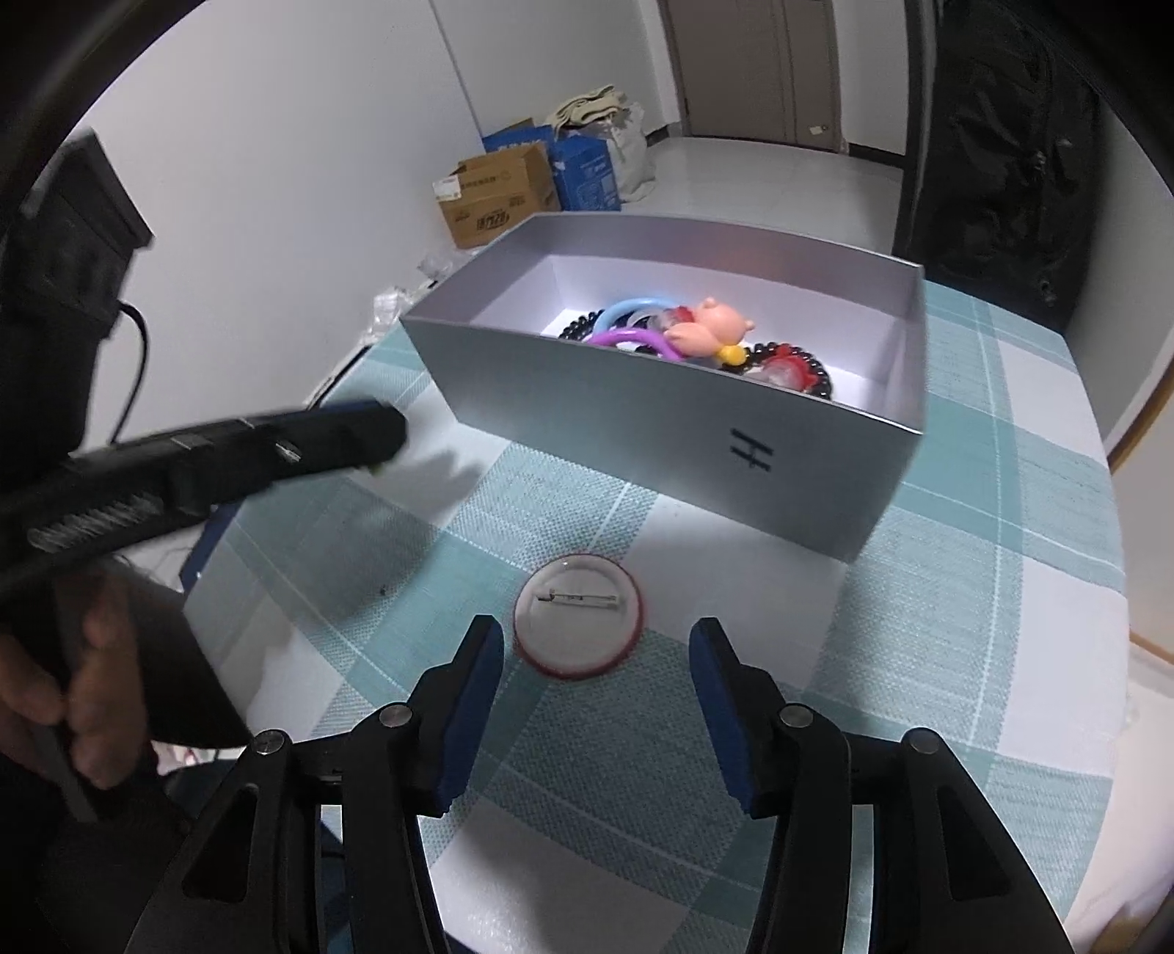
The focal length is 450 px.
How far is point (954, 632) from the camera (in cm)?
10.8
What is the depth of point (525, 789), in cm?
11.4
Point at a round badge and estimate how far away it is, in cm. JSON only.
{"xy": [580, 610], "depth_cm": 14.1}
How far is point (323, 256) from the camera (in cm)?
76.9
